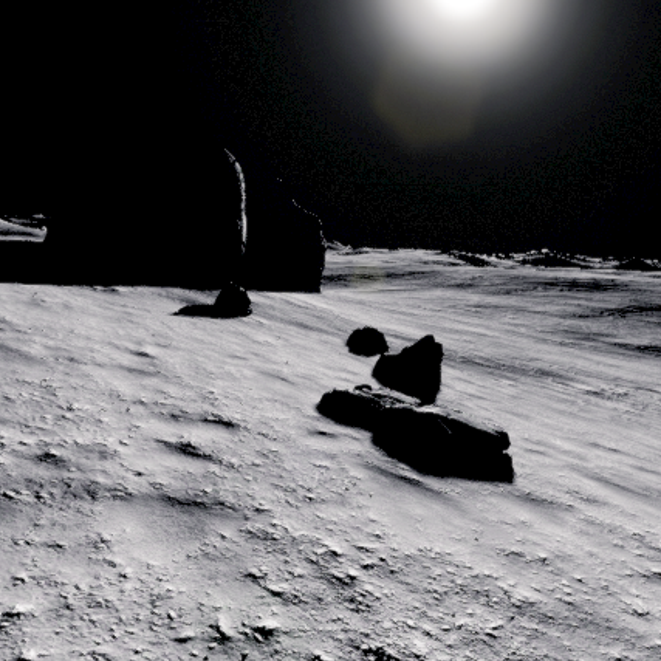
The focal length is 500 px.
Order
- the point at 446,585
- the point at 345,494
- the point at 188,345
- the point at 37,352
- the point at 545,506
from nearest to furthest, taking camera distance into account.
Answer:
the point at 446,585, the point at 345,494, the point at 545,506, the point at 37,352, the point at 188,345

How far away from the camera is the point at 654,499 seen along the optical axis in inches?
288

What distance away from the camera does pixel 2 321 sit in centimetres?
891

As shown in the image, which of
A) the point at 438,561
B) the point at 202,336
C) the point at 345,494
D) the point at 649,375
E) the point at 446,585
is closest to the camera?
the point at 446,585

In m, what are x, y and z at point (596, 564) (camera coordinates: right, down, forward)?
(2.59, 2.28, 4.62)

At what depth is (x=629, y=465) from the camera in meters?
9.02

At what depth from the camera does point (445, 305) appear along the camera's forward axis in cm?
4380

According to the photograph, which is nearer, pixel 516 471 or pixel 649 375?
pixel 516 471

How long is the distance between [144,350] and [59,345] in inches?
54.5

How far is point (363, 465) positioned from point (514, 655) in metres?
2.89

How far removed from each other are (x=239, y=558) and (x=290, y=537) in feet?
1.73

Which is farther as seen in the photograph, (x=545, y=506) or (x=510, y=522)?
(x=545, y=506)

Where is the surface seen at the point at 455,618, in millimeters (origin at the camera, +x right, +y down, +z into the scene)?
(875, 2009, 3309)

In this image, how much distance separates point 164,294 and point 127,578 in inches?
584

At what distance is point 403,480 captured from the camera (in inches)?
220

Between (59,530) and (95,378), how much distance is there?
3831 millimetres

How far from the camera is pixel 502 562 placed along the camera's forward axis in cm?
421

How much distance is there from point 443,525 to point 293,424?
105 inches

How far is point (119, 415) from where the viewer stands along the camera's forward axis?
5.72 metres

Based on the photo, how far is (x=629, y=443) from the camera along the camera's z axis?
36.1 feet

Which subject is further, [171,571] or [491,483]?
[491,483]

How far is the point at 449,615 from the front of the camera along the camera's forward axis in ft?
10.9

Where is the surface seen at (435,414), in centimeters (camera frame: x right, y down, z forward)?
(159, 128, 733)
